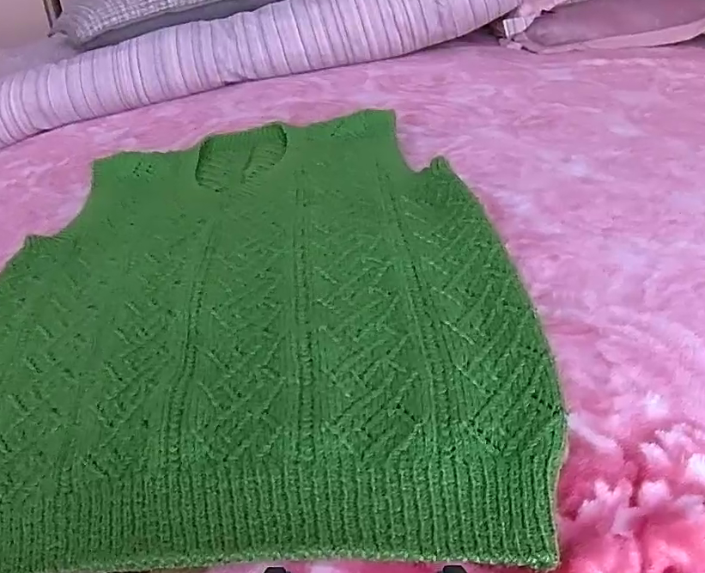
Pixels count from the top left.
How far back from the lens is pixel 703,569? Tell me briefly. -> Close to 243 mm.
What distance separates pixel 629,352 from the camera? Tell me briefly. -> 348 mm.
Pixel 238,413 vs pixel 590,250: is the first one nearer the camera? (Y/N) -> Y
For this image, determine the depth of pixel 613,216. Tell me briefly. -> Pixel 613,216 sits about 477 mm away.
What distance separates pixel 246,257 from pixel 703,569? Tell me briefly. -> approx 358 mm
